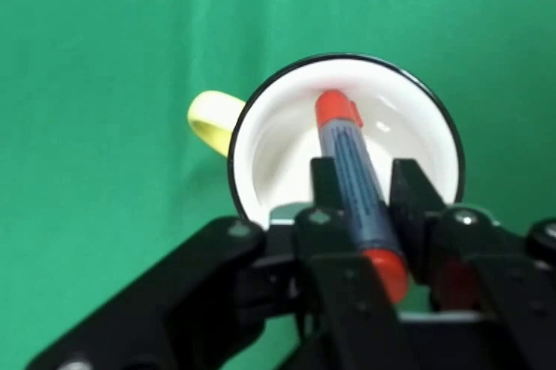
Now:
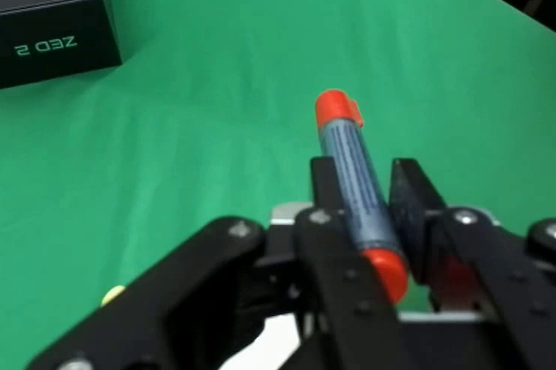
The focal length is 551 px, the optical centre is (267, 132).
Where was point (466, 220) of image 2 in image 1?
on the gripper
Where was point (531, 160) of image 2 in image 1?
out of view
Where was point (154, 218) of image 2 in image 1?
[217, 24]
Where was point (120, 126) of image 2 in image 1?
out of view
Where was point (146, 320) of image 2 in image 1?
on the gripper
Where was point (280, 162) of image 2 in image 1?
out of view
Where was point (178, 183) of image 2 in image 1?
out of view
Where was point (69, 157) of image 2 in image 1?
out of view
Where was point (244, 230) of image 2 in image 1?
on the gripper
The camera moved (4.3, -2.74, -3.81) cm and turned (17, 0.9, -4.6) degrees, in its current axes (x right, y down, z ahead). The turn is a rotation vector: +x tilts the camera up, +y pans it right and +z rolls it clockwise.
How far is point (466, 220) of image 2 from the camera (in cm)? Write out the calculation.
In image 1: it moves with the camera, so can't triangulate
Depth by eye ≈ 12.6 cm
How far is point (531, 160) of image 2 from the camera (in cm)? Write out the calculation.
In image 1: out of view, so can't triangulate
Depth by eye ≈ 40.5 cm
